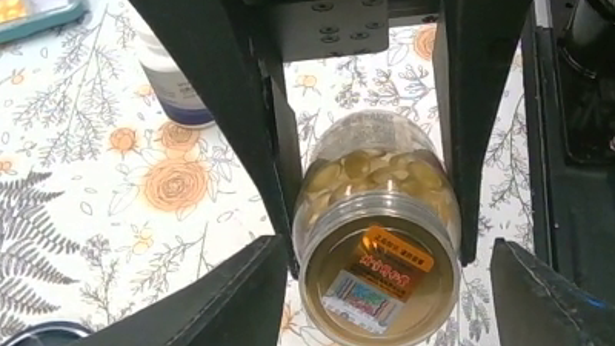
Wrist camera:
Tell me the sideways distance I'd have to cover to line up with the lid @ (380, 274). Measure in mm.
It comes to 2 mm to the left.
